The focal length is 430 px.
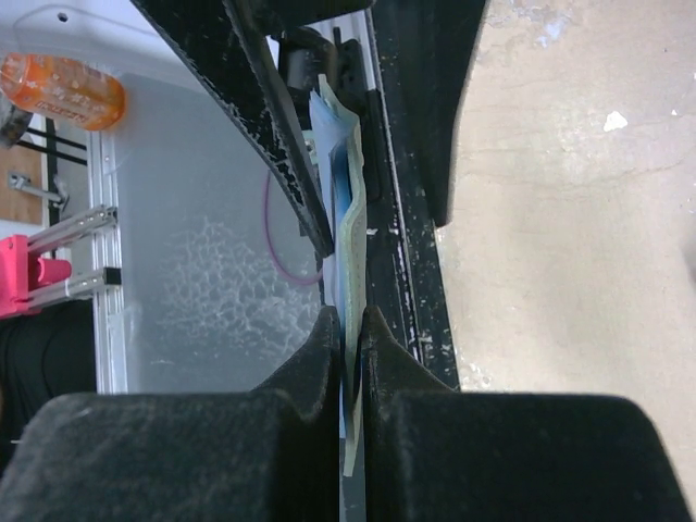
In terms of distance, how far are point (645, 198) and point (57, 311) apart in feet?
3.441

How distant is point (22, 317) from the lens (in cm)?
92.3

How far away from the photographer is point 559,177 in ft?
1.286

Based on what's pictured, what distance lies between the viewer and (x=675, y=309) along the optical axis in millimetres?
342

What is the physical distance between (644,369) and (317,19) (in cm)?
36.8

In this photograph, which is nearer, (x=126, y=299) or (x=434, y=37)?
(x=434, y=37)

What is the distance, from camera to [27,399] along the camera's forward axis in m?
0.893

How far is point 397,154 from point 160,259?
413mm

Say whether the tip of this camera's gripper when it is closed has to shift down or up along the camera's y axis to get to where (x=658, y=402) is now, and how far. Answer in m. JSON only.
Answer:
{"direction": "down", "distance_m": 0.095}

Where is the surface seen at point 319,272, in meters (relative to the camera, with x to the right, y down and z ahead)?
(-0.043, 0.007, 0.509)

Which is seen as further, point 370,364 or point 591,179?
point 591,179

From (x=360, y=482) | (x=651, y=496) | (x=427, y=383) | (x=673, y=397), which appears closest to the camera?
(x=651, y=496)

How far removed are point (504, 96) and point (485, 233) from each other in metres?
0.138

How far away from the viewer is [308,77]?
377 millimetres

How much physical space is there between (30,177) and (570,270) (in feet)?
9.402

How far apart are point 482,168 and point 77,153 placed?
1.956 m

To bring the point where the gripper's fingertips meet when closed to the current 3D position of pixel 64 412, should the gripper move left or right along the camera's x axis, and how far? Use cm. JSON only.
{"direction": "left", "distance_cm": 2.2}

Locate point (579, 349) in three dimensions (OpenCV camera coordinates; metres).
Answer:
(0.198, 0.073, 0.375)

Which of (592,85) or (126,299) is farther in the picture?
(126,299)

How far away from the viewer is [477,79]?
436mm

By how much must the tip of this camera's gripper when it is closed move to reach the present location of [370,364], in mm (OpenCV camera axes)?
(4, 5, -58)

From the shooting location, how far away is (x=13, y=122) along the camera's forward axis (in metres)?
1.321

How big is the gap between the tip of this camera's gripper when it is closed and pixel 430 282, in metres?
0.313

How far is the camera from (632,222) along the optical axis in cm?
36.1

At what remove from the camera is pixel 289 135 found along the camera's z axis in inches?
4.43

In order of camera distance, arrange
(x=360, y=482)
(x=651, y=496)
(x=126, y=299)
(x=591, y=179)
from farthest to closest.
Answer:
(x=126, y=299) → (x=360, y=482) → (x=591, y=179) → (x=651, y=496)

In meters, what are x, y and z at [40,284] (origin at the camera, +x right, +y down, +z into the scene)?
(-0.605, 0.034, 0.811)
